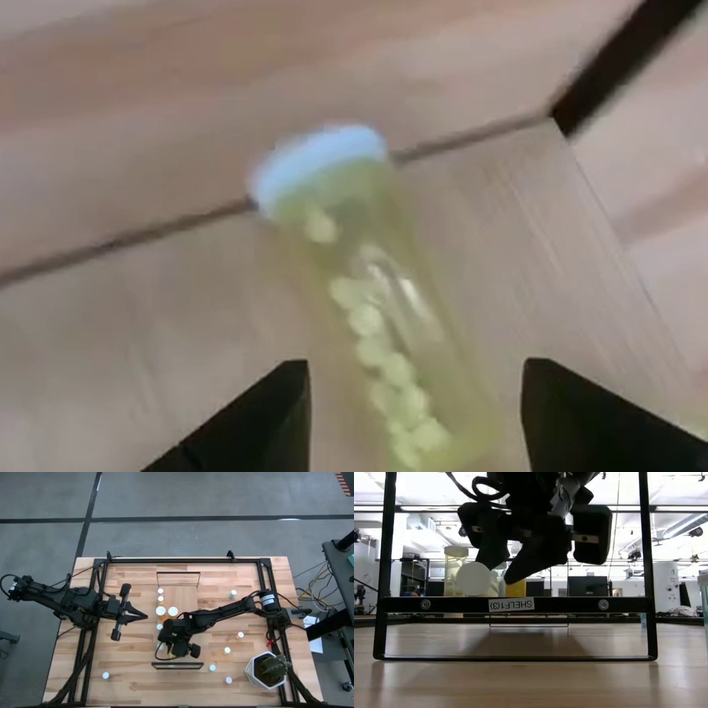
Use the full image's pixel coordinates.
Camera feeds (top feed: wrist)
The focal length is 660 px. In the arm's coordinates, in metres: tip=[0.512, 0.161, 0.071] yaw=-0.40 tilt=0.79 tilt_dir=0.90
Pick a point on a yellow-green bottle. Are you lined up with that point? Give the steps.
Yellow-green bottle: at (369, 298)
Going straight down, the gripper lands at: (395, 415)
Offset right in the picture ≈ -0.007 m
Offset up in the picture ≈ 0.020 m
Picture right, in the arm's axes = (cos(yaw), sin(yaw)) = (cos(-0.40), sin(-0.40)) = (0.921, -0.389)
Picture up, in the arm's axes = (-sin(yaw), cos(yaw)) = (0.389, 0.921)
Move = offset right × picture right + offset up × picture up = -0.007 × (0.921, -0.389) + 0.020 × (0.389, 0.921) = (0.001, 0.021) m
Target = tip + move = (0.512, 0.161) + (0.001, 0.021) = (0.513, 0.182) m
Length of the move = √(0.001² + 0.021²) = 0.021 m
Lined up (within 0.02 m)? 0.021 ≥ 0.02, so no
